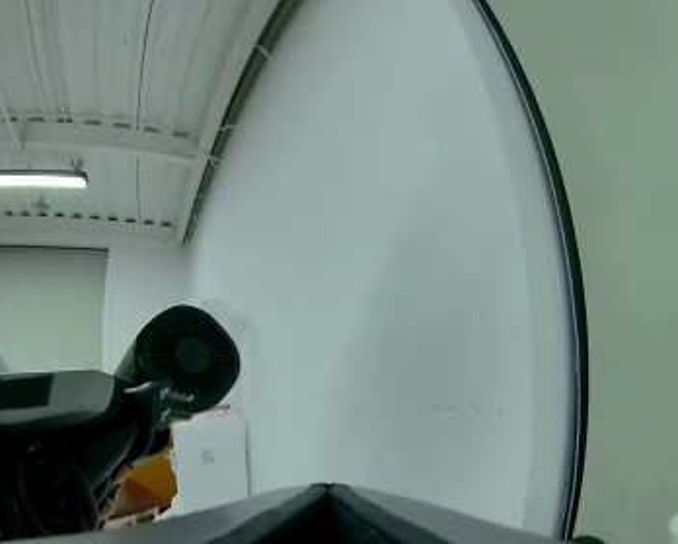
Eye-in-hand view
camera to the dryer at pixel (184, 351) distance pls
Approx. 16.8 cm
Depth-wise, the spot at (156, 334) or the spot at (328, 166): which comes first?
The spot at (156, 334)
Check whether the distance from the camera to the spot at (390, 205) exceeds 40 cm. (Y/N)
Y
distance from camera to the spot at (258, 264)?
Approx. 116.0 cm
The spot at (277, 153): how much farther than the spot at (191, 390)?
Approx. 98.7 cm
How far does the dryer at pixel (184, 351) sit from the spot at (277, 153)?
Approx. 111.3 cm
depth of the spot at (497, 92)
Approx. 42.3 cm
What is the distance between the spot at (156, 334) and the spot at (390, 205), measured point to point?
Approx. 46.5 cm
